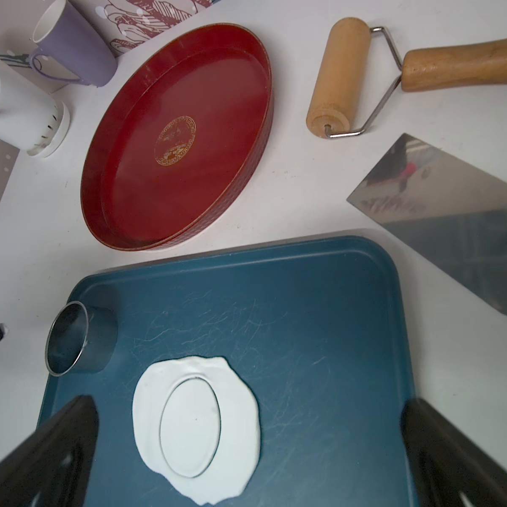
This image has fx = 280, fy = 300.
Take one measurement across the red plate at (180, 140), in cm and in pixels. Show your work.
True size ≈ 29.3 cm
Edges: (116, 248), (246, 30)
Size in the image = √((246 - 116)² + (248 - 30)²) = 254 px
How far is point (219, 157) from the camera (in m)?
0.329
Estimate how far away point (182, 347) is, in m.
0.271
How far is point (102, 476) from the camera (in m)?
0.269
